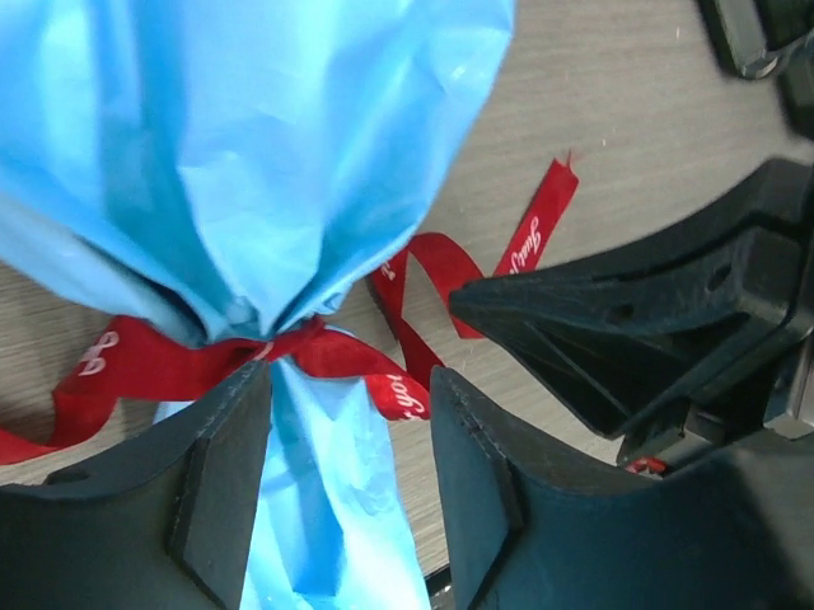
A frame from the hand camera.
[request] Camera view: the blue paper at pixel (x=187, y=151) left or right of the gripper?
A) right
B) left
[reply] B
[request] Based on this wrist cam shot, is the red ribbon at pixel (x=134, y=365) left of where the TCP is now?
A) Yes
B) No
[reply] A
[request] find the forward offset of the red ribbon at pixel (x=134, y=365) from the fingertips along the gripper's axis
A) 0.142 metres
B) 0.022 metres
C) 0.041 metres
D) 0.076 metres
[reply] B
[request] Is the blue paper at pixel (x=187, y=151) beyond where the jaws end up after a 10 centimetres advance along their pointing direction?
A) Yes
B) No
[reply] B
